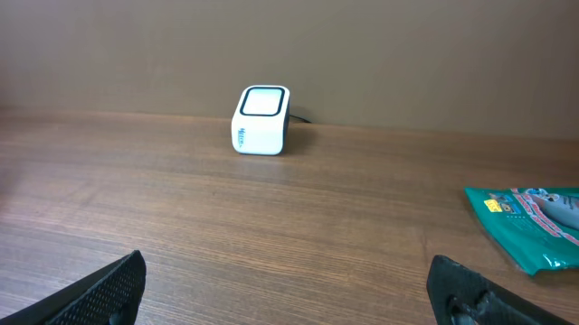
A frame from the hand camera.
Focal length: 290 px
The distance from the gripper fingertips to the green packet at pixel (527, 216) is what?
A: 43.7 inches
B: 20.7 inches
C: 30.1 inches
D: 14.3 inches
D
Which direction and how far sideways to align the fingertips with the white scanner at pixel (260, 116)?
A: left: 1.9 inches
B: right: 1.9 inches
A
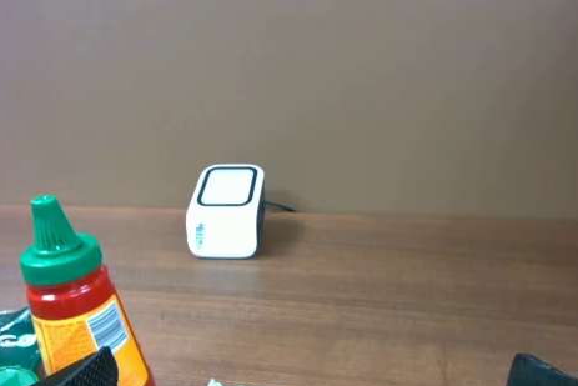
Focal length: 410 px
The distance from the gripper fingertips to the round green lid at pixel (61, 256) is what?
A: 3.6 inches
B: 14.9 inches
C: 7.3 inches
C
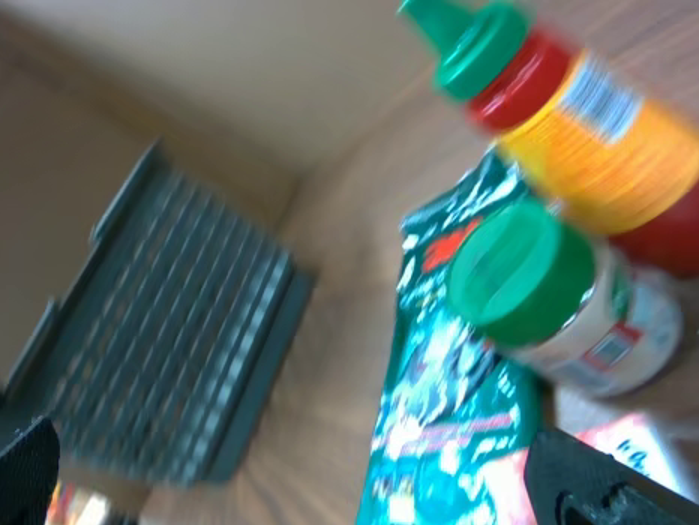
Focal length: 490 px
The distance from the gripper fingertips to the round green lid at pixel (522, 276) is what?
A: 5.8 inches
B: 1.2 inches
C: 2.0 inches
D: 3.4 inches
A
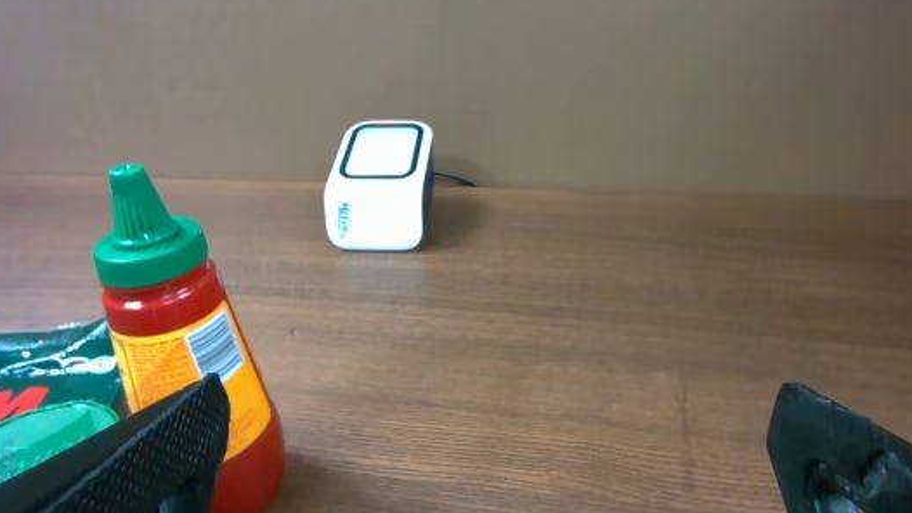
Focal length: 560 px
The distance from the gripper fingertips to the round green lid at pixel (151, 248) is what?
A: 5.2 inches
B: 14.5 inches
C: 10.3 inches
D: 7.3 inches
D
